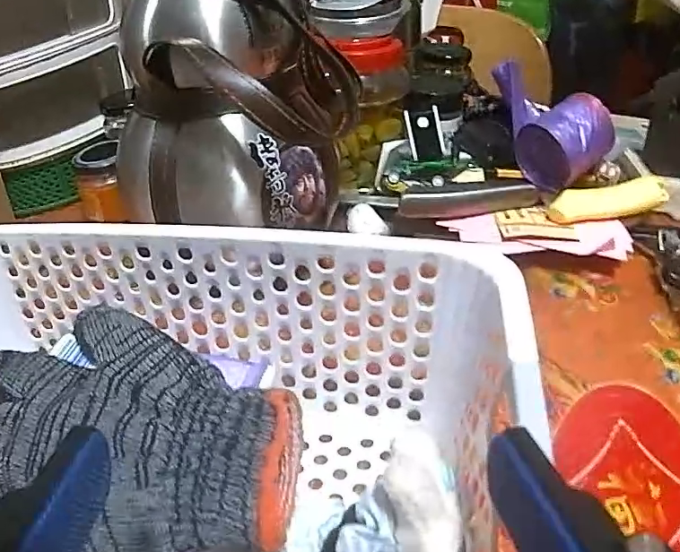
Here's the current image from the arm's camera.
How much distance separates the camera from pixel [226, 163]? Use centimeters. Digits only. 32.6
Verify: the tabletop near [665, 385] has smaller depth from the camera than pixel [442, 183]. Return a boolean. true
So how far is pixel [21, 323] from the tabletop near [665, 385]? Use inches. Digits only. 16.6
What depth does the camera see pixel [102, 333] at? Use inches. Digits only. 9.0
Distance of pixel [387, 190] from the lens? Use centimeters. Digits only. 46.7
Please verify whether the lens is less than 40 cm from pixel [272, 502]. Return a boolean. true
